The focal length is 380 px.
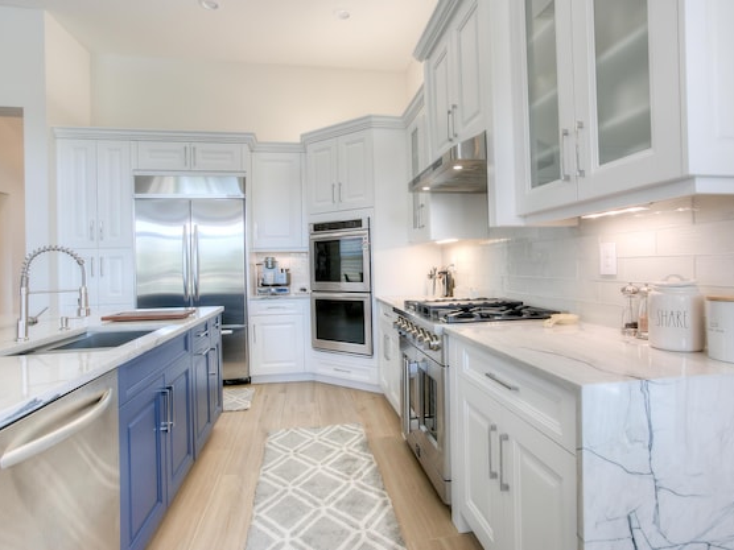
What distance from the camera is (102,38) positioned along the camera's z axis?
13.3 ft

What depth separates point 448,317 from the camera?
5.93ft

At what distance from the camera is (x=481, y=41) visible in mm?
1759

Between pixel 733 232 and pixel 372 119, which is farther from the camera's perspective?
pixel 372 119

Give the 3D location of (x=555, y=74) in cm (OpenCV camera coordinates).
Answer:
(68, -72, 136)

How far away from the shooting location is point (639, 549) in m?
0.89

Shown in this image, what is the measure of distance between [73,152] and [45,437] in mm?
3821

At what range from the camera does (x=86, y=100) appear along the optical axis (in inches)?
167

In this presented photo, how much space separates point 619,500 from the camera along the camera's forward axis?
2.91 feet

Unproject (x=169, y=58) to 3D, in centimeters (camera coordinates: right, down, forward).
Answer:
(-228, -250, 445)

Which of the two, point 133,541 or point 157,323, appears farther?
point 157,323

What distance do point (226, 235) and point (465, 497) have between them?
126 inches

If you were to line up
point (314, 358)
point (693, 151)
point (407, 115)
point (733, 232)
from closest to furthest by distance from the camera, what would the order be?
point (693, 151)
point (733, 232)
point (407, 115)
point (314, 358)

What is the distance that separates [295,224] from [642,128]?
3464mm

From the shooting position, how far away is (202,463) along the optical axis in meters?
2.36

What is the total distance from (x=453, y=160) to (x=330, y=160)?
7.31 feet

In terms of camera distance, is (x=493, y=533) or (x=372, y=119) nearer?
(x=493, y=533)

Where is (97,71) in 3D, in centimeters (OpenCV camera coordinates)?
(-303, -228, 434)

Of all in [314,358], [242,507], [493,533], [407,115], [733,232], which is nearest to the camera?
[733,232]

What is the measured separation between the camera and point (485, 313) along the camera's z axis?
1872mm

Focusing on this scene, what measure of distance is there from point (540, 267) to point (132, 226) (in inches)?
145

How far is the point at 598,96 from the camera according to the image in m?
1.16

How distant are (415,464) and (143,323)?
173 centimetres
